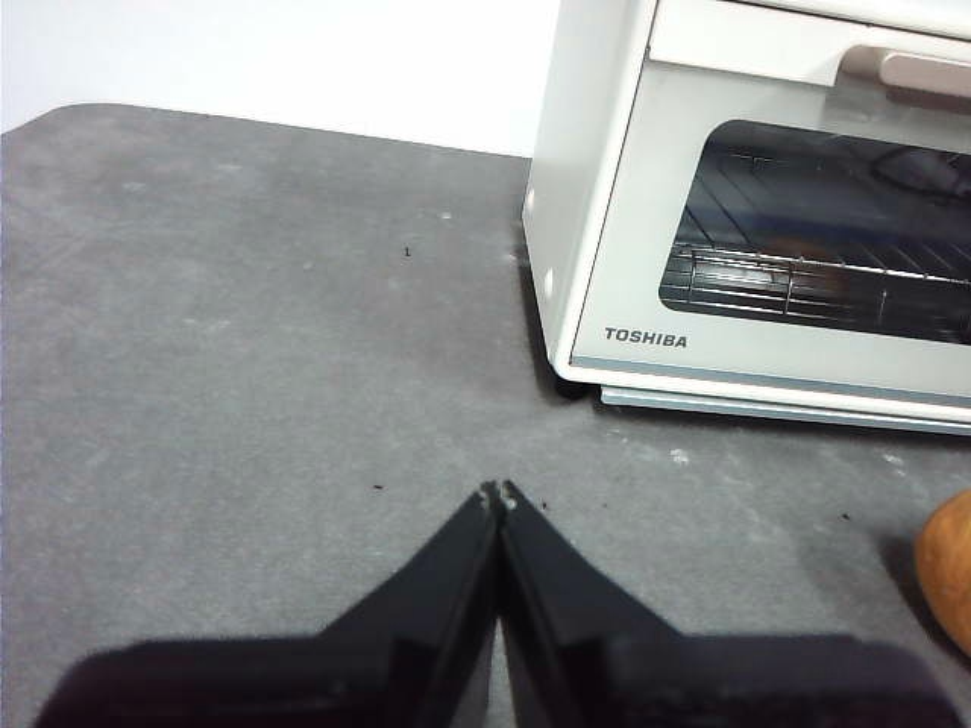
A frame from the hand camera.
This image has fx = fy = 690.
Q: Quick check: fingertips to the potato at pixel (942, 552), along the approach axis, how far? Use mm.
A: 121 millimeters
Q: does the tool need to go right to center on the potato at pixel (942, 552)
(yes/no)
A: yes
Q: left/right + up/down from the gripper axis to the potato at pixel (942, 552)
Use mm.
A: right: 172 millimeters and down: 91 millimeters
